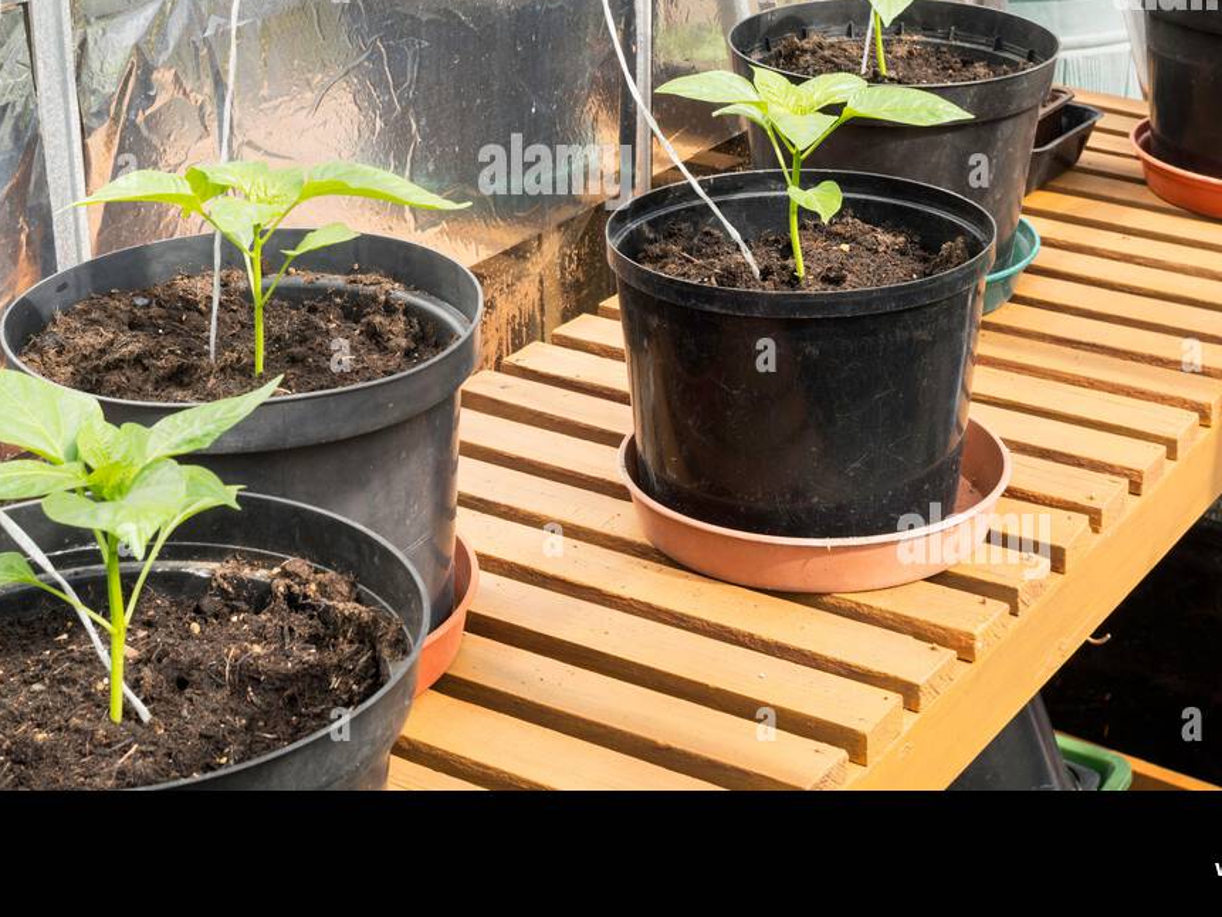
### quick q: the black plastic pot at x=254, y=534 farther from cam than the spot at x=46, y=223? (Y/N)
N.

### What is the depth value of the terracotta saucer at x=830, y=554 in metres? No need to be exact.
Around 1.5m.

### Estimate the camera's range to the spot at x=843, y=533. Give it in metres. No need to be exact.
Around 1.5m.

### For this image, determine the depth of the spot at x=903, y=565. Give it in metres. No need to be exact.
Around 1.5m.

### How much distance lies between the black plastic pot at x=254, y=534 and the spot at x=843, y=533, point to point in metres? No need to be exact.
Around 0.3m.

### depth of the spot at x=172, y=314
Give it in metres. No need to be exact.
Around 1.5m.

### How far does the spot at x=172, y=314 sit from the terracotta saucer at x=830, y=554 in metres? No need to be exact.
Around 0.4m.

